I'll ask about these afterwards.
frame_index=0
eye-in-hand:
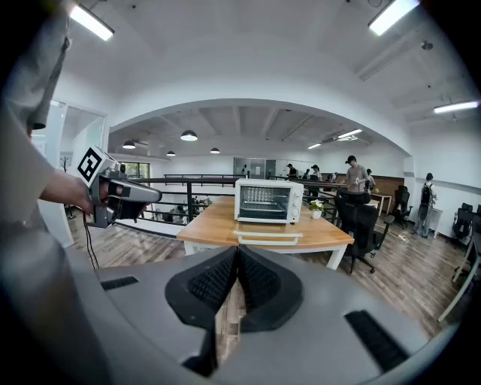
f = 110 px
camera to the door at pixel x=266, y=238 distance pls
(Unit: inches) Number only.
20.4
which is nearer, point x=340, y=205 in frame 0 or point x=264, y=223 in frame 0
point x=264, y=223 in frame 0
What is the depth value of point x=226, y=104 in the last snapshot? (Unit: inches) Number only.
59.4
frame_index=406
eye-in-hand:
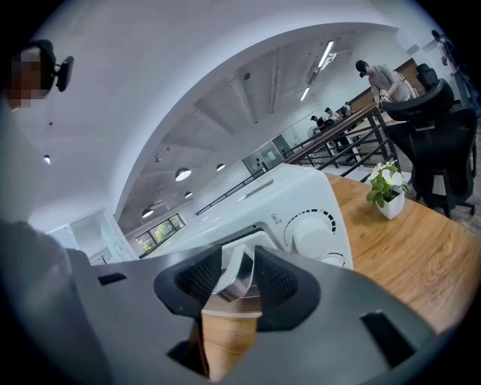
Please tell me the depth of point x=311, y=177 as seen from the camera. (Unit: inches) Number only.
3.6
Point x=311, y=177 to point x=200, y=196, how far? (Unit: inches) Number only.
244.3
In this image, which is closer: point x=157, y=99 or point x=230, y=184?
point x=157, y=99
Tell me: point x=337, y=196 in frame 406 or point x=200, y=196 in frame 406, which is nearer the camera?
point x=337, y=196 in frame 406
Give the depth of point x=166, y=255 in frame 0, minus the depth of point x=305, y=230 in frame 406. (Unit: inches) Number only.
46.6
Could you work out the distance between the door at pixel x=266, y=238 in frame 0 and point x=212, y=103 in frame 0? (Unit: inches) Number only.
75.2
